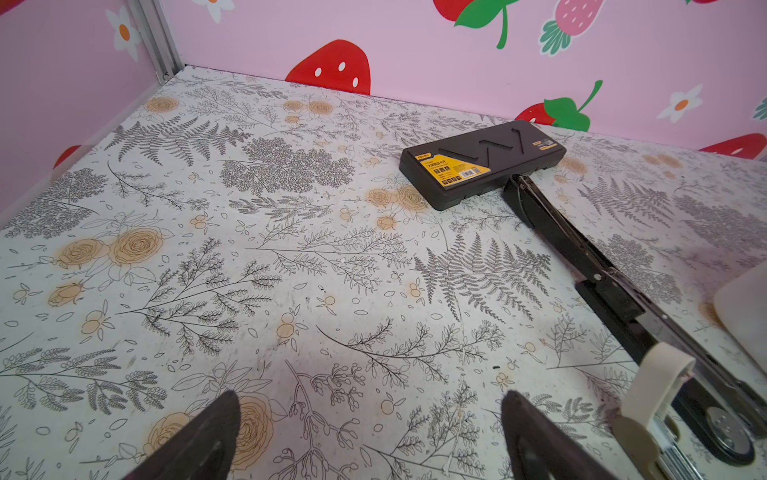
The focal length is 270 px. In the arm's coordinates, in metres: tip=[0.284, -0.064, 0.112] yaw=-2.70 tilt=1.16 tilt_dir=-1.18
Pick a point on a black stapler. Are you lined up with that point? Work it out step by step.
Black stapler: pixel (602, 283)
Going straight down, the gripper lands at: (350, 445)
Gap right in the picture ≈ 0.236 m
Gap up in the picture ≈ 0.122 m
Picture right, in the arm's axes = (cos(yaw), sin(yaw)) = (cos(-2.70), sin(-2.70)) = (-0.904, -0.427)
Picture up, in the arm's axes = (-sin(yaw), cos(yaw)) = (0.427, -0.904)
Move = gap right × picture right + gap up × picture up = 0.236 × (-0.904, -0.427) + 0.122 × (0.427, -0.904) = (-0.161, -0.211) m
New position = tip + move = (0.284, -0.064) + (-0.161, -0.211) = (0.123, -0.275) m
Length of the move = √((-0.161)² + (-0.211)²) = 0.265 m
Lined up (within 0.02 m)? 0.265 ≥ 0.02, so no
